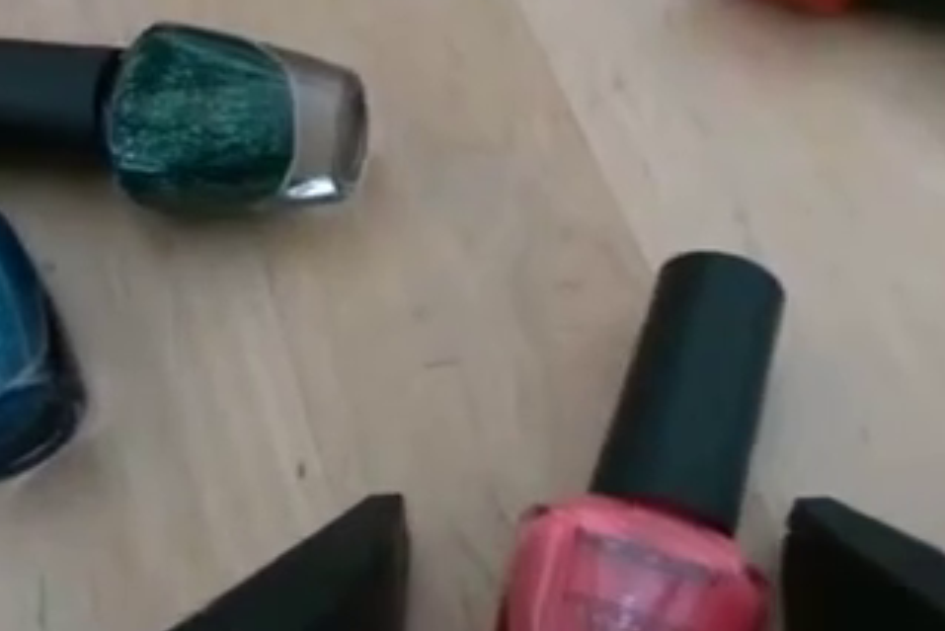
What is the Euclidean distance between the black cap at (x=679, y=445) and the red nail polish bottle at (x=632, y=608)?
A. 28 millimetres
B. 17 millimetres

B

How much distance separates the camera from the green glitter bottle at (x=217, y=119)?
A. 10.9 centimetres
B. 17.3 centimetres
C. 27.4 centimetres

A

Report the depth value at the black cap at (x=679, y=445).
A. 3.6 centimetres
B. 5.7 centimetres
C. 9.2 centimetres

C

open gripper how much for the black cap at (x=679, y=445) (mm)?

13 millimetres

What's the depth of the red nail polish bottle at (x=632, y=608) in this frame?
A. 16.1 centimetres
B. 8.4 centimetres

B

